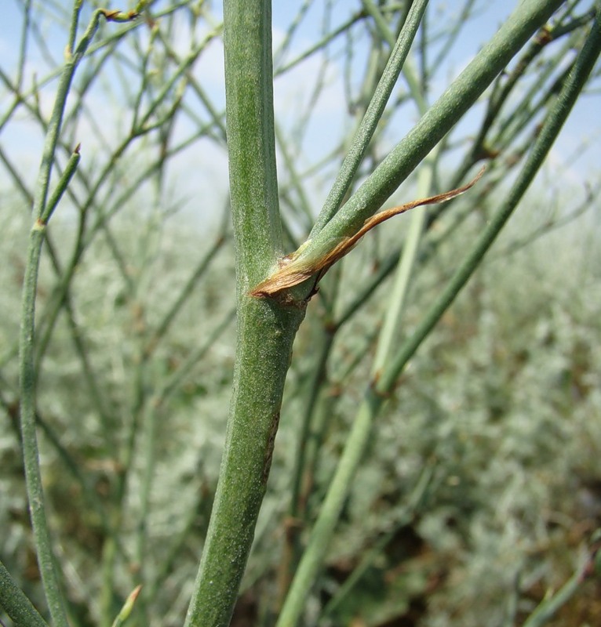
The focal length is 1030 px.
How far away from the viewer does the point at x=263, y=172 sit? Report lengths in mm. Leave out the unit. 99
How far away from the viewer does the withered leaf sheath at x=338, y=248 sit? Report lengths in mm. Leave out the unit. 97
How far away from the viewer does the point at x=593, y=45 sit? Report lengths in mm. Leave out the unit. 100
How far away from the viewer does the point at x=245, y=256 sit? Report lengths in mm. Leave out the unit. 101
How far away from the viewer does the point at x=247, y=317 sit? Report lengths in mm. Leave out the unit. 100
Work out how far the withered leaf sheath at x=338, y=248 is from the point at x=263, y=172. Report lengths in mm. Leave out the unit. 10
